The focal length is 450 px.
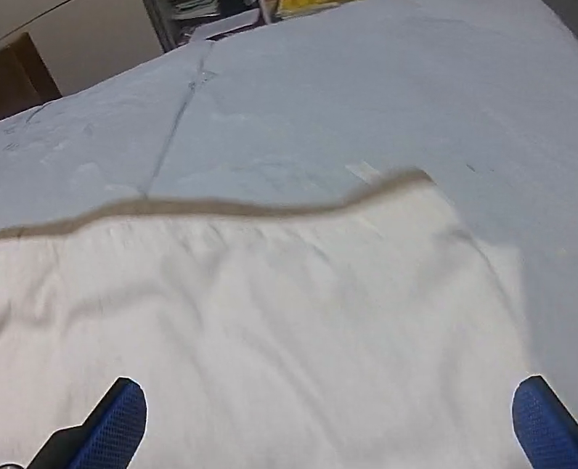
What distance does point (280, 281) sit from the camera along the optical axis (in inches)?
9.70

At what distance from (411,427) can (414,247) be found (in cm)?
11.6

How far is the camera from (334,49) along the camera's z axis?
0.645m

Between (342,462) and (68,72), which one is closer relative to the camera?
(342,462)

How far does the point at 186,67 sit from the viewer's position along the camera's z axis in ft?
2.596

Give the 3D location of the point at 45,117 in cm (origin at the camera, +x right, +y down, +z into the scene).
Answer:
(-57.0, -27.4, 91.1)

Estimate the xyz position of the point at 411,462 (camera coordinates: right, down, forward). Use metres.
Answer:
(0.055, 0.105, 0.182)

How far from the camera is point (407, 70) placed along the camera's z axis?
0.541 m

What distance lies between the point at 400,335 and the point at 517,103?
0.342 metres

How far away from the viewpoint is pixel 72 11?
131.9 cm

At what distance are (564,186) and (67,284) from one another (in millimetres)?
391

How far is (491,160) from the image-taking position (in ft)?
1.244

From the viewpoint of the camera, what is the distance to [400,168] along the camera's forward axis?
15.96 inches

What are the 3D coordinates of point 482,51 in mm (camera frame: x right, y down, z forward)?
(255, -252, 532)

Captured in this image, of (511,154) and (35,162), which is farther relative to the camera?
(35,162)

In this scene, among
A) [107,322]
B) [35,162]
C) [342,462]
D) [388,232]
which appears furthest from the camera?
[35,162]

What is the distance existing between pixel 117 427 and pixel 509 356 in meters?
0.189

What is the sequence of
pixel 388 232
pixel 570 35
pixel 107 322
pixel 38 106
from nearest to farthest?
pixel 107 322 → pixel 388 232 → pixel 570 35 → pixel 38 106

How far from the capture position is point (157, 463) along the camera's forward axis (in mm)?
196

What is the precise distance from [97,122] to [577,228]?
76.8 cm

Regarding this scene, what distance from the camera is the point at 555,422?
78 mm

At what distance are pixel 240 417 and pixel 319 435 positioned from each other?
0.038 metres

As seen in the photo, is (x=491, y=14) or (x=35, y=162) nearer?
(x=491, y=14)
